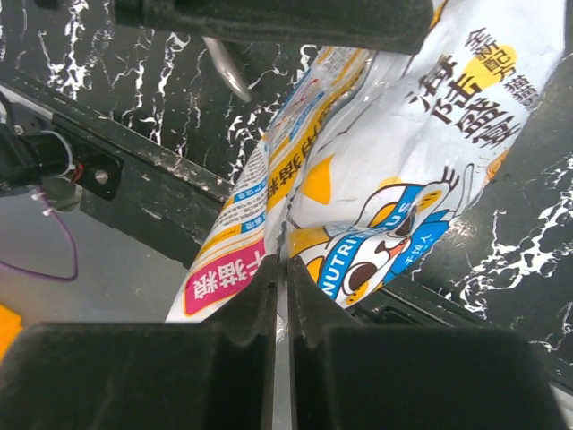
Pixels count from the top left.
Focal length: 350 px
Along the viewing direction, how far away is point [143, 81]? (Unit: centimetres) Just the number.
44.2
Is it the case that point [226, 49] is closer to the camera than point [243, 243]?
No.
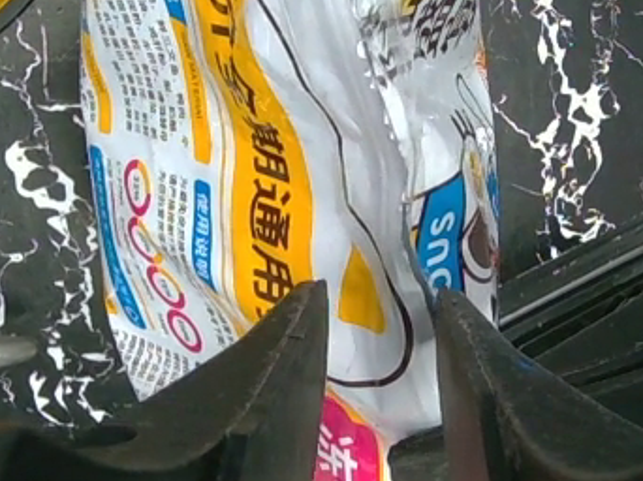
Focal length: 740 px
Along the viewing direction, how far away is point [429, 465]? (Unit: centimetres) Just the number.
16.9
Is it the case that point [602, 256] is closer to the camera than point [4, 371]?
No.
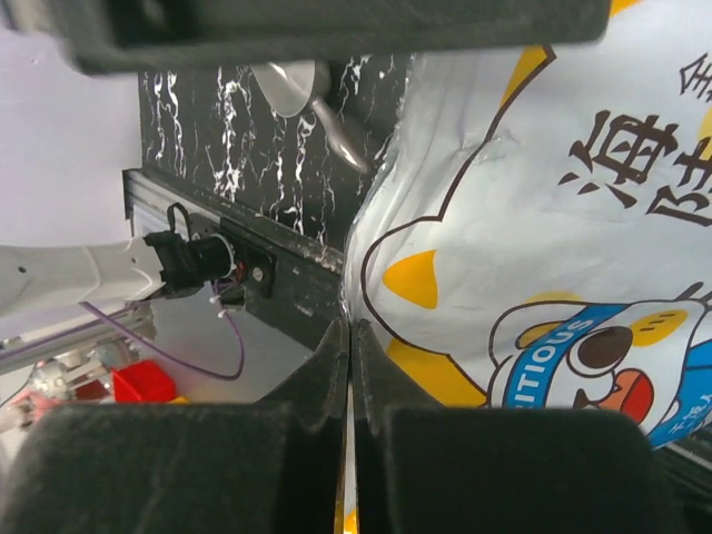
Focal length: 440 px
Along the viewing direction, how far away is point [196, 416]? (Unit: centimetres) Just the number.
3.3
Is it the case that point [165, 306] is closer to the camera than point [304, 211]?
No.
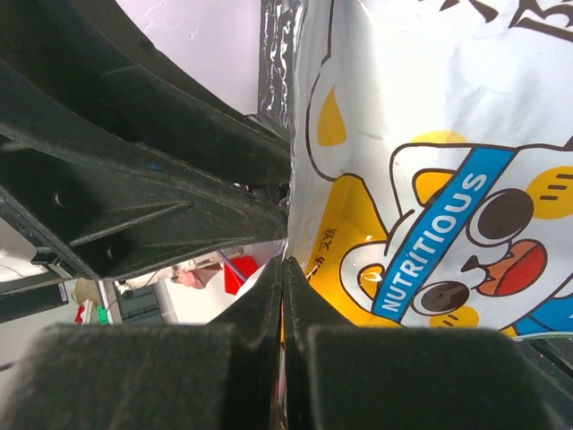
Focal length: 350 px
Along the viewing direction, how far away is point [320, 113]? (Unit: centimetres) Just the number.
11.7
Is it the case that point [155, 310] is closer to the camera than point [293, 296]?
No.
